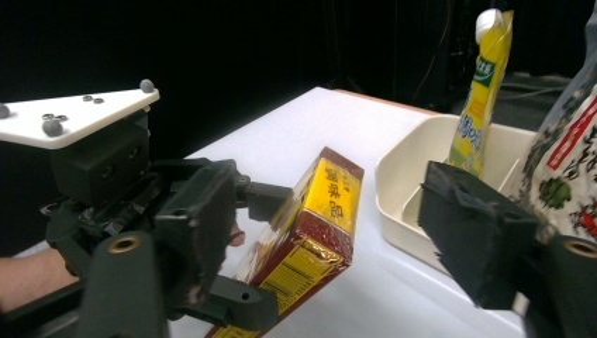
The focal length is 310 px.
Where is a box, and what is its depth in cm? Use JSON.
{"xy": [299, 257], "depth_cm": 10.9}
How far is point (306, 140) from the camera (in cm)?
52.8
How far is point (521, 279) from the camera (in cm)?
6.7
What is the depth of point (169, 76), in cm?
103.8
